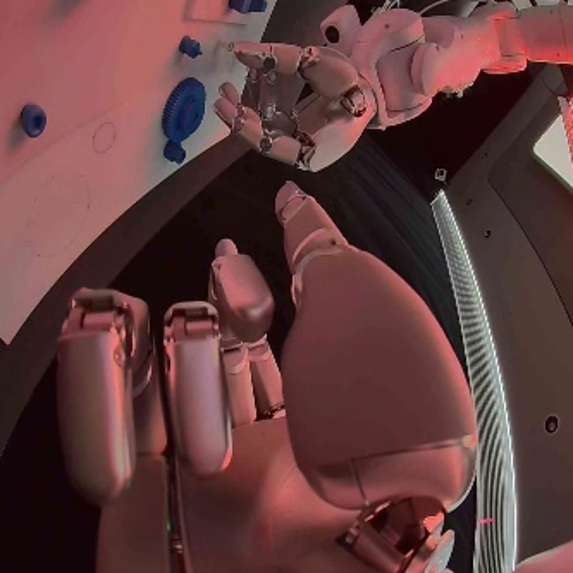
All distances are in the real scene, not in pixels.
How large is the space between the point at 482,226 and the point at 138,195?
2430 millimetres

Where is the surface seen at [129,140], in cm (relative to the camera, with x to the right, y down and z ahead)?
(-14.2, -10.5, 16.6)

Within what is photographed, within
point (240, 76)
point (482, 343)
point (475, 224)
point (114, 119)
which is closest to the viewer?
point (114, 119)

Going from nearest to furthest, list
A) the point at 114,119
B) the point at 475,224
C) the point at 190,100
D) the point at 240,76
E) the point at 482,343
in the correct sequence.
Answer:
the point at 114,119 < the point at 190,100 < the point at 240,76 < the point at 482,343 < the point at 475,224

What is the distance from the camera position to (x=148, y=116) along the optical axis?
0.171m

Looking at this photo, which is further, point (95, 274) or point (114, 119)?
point (95, 274)

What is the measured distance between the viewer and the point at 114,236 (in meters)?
0.228

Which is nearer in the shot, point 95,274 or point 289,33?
point 95,274

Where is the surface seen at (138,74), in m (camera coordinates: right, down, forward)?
(-0.117, -0.132, 0.131)

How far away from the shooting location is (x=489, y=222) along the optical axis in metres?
1.570

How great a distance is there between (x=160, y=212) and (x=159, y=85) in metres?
0.180

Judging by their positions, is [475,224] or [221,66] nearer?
[221,66]

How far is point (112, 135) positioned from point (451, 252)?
7.834 ft

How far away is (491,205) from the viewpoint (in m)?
1.620

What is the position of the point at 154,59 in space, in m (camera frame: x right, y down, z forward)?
(-0.108, -0.145, 0.134)

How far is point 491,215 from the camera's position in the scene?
157.8cm

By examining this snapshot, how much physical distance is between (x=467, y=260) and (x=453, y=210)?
2.203 feet

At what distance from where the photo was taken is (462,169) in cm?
219.4

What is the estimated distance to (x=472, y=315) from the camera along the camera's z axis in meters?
1.376

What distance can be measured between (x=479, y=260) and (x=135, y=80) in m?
2.214

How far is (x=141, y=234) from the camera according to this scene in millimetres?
292

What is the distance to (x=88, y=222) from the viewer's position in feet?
0.547

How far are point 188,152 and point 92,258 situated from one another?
168 millimetres
